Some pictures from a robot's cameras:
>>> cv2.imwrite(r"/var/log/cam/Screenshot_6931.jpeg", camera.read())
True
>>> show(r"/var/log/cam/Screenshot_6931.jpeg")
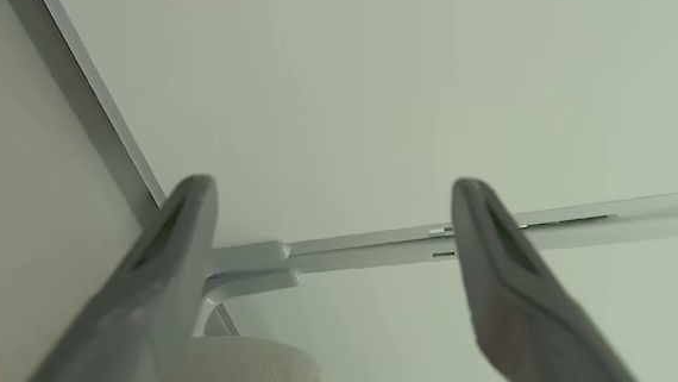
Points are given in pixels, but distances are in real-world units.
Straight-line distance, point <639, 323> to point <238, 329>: 70 centimetres.
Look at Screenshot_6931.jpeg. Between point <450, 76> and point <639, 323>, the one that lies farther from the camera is point <639, 323>.
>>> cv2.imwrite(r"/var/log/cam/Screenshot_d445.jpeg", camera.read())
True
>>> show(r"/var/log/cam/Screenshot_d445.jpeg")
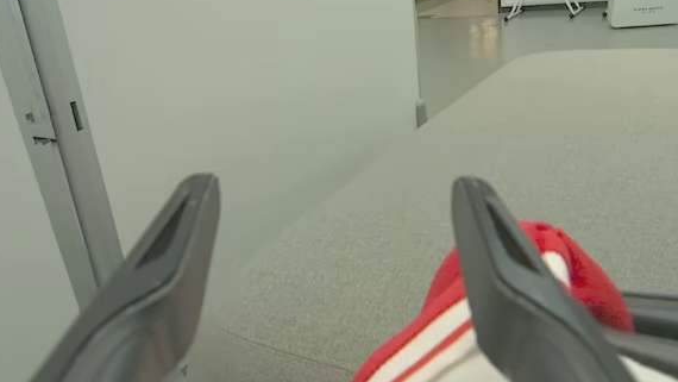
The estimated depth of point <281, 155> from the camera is 101 centimetres.
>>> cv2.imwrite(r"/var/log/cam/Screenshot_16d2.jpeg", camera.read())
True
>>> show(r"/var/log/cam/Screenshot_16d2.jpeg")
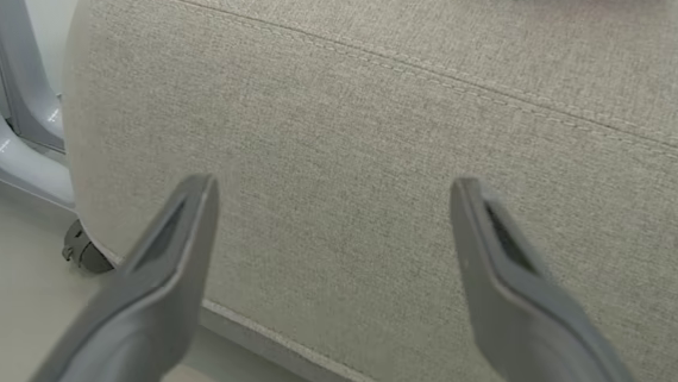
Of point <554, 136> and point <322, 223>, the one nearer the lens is point <554, 136>.
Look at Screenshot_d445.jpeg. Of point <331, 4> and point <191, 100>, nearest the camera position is point <191, 100>.
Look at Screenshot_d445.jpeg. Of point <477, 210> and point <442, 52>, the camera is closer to point <477, 210>.
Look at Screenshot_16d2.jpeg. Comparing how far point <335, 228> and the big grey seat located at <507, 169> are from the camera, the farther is point <335, 228>.
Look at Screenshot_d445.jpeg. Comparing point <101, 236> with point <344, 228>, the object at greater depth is point <101, 236>.
